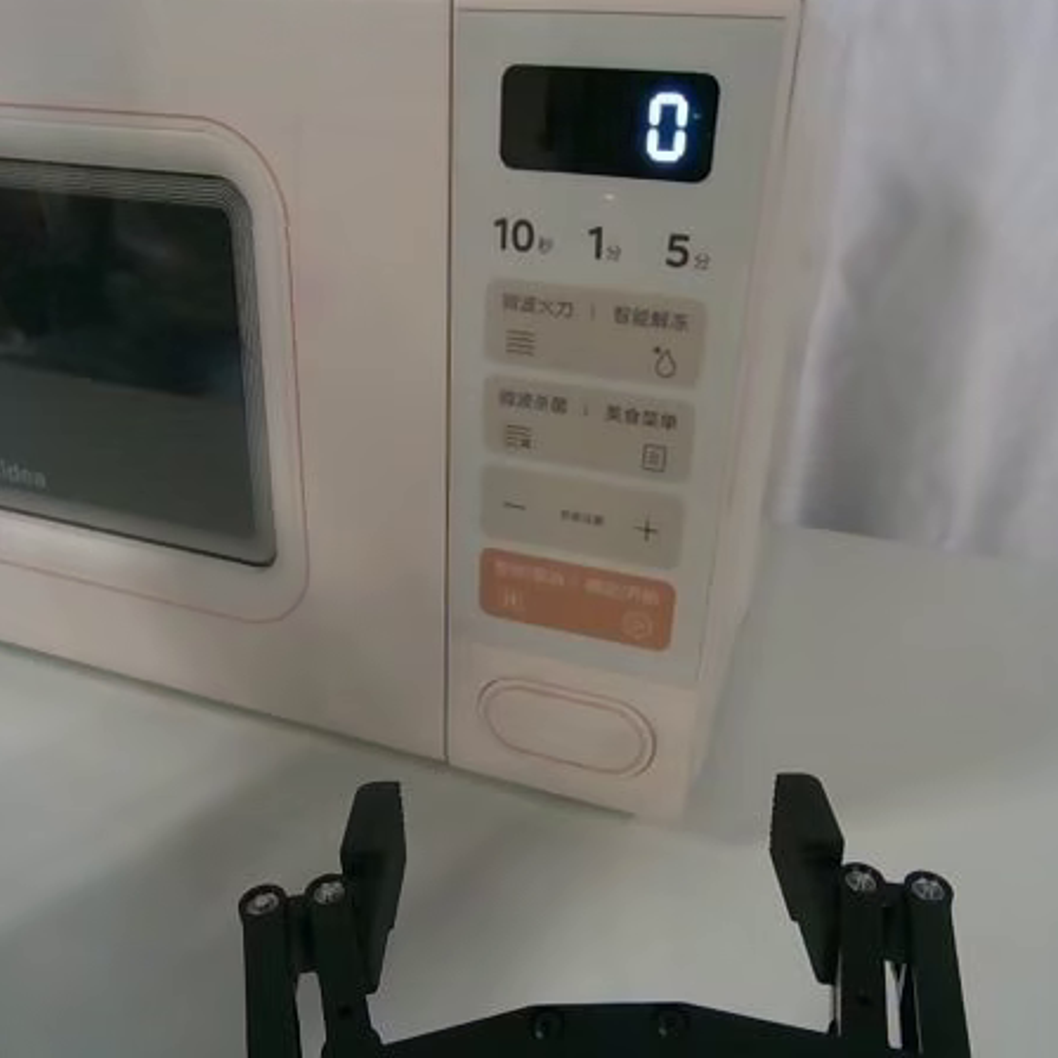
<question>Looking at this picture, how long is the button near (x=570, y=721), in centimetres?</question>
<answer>5.7 centimetres</answer>
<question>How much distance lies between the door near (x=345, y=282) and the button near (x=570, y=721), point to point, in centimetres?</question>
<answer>14.7 centimetres</answer>
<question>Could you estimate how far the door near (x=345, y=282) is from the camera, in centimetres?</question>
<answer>25.8 centimetres</answer>
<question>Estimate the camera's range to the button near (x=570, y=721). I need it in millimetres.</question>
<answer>289 millimetres</answer>
